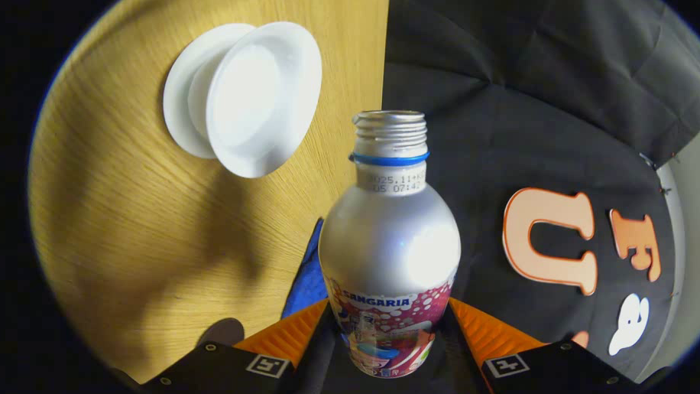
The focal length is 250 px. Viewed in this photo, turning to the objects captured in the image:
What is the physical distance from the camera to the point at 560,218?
1.206 feet

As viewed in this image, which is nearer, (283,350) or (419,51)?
(283,350)

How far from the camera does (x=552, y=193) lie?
0.394 metres

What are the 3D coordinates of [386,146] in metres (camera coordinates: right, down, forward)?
(0.012, -0.019, 0.079)

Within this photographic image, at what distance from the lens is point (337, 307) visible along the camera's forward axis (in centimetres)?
10.4

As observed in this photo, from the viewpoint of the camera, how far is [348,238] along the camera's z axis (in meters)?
0.088

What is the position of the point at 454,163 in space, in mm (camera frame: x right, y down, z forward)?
(222, -82, 484)

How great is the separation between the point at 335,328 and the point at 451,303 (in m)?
0.070

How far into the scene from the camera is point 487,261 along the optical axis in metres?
0.376

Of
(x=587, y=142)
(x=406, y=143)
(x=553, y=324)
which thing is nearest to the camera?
(x=406, y=143)

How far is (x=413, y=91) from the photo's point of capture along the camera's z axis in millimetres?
564

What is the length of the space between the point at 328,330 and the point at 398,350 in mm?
39

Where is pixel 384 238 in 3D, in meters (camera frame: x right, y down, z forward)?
(0.012, 0.016, 0.083)

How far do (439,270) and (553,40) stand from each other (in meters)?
0.707

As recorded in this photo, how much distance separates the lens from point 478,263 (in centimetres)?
37.9

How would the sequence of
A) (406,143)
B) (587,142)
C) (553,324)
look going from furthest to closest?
(587,142)
(553,324)
(406,143)

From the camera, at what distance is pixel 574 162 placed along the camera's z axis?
40.2 centimetres

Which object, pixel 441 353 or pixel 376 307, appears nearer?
pixel 376 307

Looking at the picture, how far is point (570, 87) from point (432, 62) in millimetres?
407

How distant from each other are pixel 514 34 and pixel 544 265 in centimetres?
62.0

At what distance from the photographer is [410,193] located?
87 mm

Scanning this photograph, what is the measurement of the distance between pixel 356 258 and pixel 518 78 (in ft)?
2.237

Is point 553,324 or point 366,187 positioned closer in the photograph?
point 366,187
